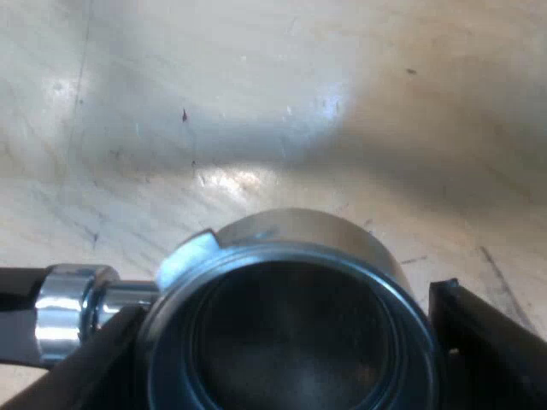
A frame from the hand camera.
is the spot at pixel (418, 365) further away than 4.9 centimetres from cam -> yep
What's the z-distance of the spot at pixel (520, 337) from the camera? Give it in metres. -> 0.087 metres
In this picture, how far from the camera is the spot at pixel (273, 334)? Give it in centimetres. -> 12.6 centimetres
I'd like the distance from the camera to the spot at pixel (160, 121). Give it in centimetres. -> 24.7 centimetres
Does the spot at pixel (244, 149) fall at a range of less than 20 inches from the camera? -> yep
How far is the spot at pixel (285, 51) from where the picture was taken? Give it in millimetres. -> 227 millimetres
